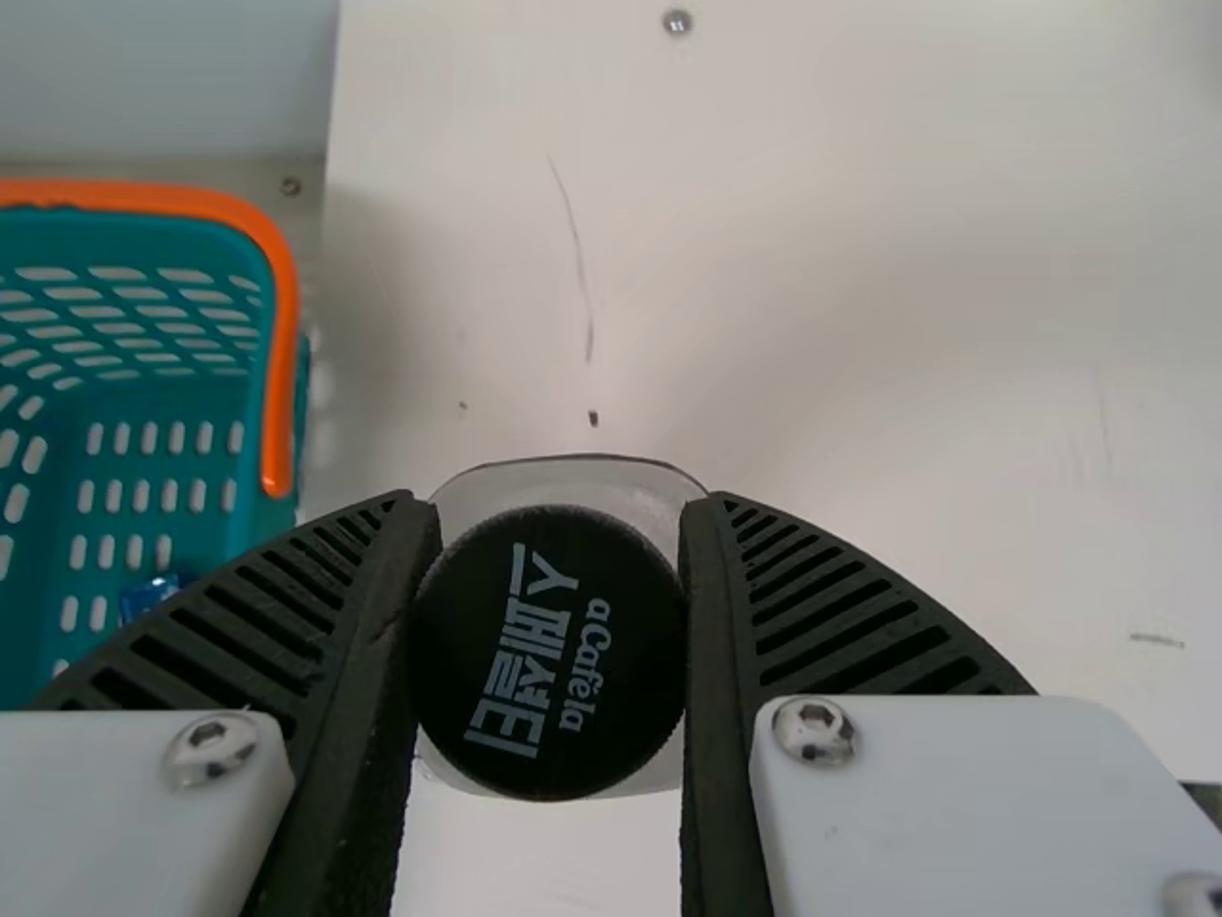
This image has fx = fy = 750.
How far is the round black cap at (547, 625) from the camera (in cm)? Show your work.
Actual size ≈ 3.9 cm
Opposite edges: (547, 507), (547, 799)
Size in pixels = 799 - 507 = 292 px
Distance = focal length × actual size / size in pixels = 750 × 3.9 / 292 = 10.0 cm
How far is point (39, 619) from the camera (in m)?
0.443
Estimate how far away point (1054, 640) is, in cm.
31.2
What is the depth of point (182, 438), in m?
0.475
